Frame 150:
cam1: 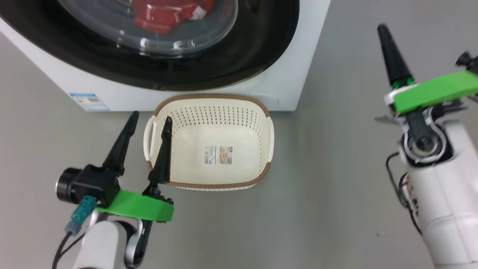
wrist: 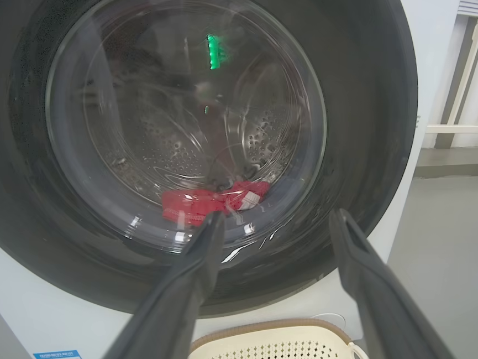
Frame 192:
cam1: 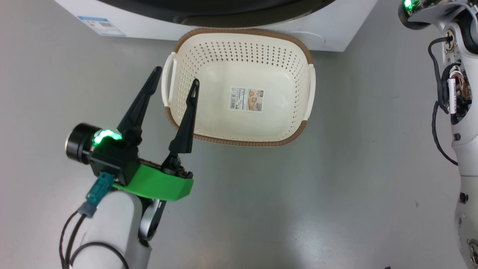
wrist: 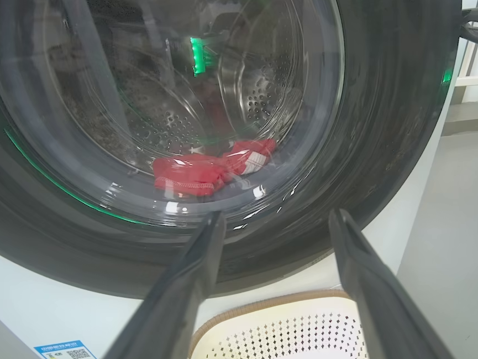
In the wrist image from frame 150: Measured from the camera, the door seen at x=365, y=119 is 272 millimetres away.
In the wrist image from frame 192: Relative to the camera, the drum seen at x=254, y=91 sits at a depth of 325 millimetres.
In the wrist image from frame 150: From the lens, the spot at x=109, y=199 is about 360 millimetres away.
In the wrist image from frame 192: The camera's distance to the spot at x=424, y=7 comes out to 186 millimetres.
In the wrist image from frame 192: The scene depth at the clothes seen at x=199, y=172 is 357 millimetres.
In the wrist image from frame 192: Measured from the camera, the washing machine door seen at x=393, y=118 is 239 millimetres away.
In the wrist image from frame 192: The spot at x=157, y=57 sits 306 millimetres from the camera.
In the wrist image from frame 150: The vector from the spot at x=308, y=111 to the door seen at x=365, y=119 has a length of 69 millimetres.
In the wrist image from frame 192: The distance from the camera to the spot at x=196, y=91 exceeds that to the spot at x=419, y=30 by 135 millimetres.
